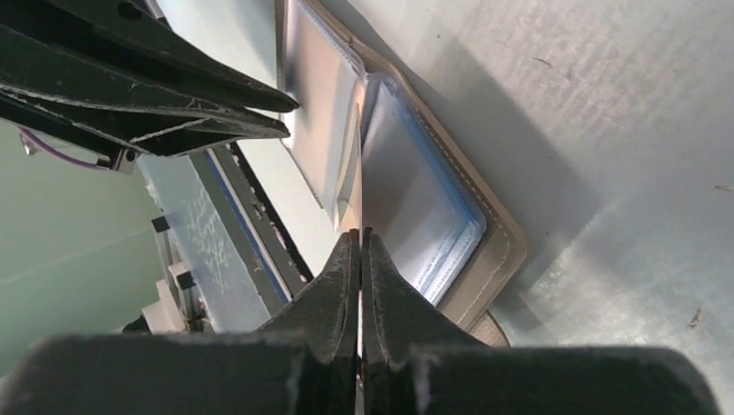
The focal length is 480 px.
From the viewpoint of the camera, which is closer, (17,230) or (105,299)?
(17,230)

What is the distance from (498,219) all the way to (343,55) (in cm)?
8.5

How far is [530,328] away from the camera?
0.521 feet

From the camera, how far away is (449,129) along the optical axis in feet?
0.517

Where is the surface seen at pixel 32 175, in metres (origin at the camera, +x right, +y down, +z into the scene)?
(-0.957, -0.093, 1.358)

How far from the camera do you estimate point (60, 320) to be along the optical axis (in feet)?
5.787

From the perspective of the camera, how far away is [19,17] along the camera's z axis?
0.601ft

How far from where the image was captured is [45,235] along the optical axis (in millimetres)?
1497

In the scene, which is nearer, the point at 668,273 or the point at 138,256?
the point at 668,273

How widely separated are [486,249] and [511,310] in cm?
3.0

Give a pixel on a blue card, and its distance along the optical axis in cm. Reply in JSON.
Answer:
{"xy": [438, 229], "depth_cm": 15.8}

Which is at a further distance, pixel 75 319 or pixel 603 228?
pixel 75 319

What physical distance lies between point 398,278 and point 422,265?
7.1cm

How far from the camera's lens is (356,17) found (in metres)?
0.179

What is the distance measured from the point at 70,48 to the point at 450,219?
0.173 meters

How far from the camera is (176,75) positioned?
0.211 metres

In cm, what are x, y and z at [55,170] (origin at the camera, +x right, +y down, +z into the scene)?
(-90.9, -10.7, 138.3)

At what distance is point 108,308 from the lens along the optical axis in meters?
1.844
